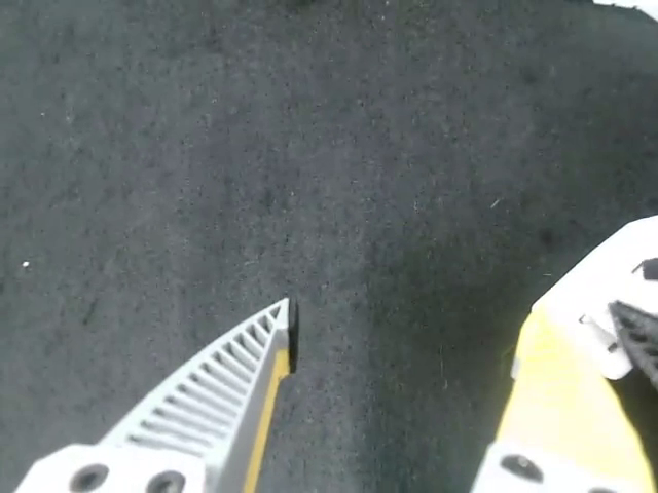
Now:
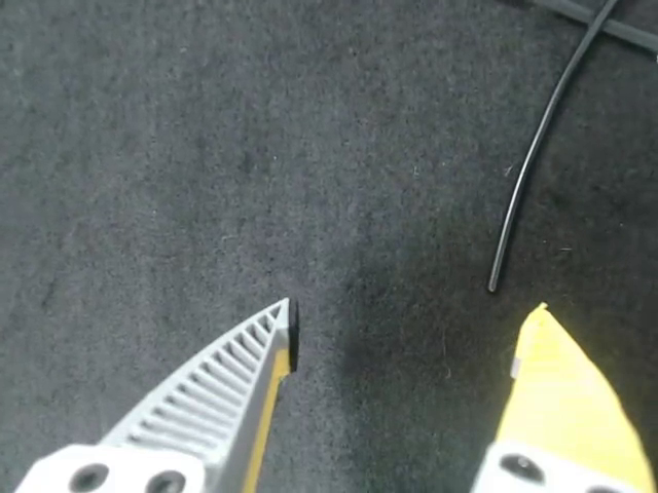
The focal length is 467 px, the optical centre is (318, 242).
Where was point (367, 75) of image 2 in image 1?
[373, 123]
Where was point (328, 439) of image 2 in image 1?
[338, 443]
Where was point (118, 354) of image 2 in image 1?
[151, 367]
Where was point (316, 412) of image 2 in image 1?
[327, 419]
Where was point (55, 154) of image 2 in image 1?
[99, 189]
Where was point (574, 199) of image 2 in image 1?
[554, 231]
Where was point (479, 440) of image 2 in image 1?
[473, 445]
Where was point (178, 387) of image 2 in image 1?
on the gripper
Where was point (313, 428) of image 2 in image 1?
[324, 434]
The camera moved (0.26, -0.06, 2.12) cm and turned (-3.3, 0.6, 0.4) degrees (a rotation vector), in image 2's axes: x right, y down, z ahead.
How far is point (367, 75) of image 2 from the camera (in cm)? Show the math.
In image 1: (373, 123)
Lens distortion: small
Corrected for the turn = (373, 123) rotated by (3.3, -0.6, -0.4) degrees = (368, 94)
Shift in y = 94 - 75 = 19 px
Pixels from centre = 94 - 242 = -148 px
Depth = (focal length · move down - pixels from centre · move ahead) / shift = (467 · (-0.06) - (-148) · 2.12) / 19 = (-28.02 - (-313.76)) / 19 = 285.74 / 19 = 15.0 cm
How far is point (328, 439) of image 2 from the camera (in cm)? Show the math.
In image 1: (338, 443)
Lens distortion: small
Corrected for the turn = (338, 443) rotated by (3.3, -0.6, -0.4) degrees = (334, 412)
Shift in y = 412 - 439 = -27 px
Pixels from centre = 412 - 242 = 170 px
Depth = (focal length · move down - pixels from centre · move ahead) / shift = (467 · (-0.06) - 170 · 2.12) / (-27) = (-28.02 - 360.4) / (-27) = -388.42 / (-27) = 14.4 cm
